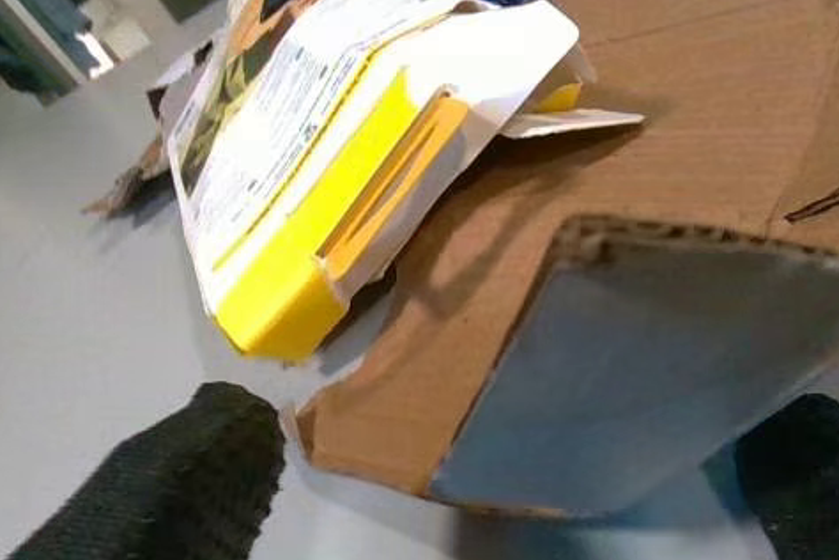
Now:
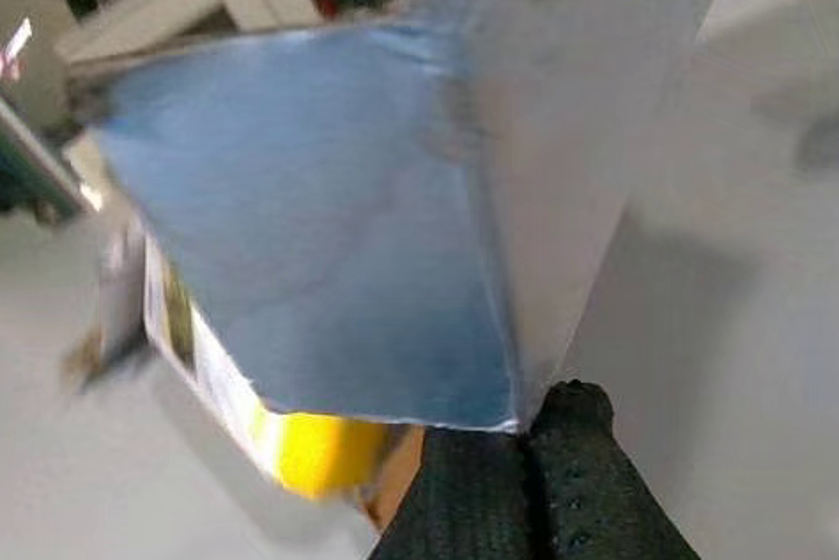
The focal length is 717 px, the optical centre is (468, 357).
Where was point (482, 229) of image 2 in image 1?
moved
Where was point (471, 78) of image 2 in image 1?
moved
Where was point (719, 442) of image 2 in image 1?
hidden
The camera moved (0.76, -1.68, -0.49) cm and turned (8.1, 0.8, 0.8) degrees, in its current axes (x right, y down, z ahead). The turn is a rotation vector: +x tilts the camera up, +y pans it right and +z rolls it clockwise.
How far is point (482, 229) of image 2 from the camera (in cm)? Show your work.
In image 1: it moved, so can't triangulate
Estimated depth ≈ 6.3 cm
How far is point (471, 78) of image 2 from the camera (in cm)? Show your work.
In image 1: it moved, so can't triangulate
Estimated depth ≈ 5.7 cm
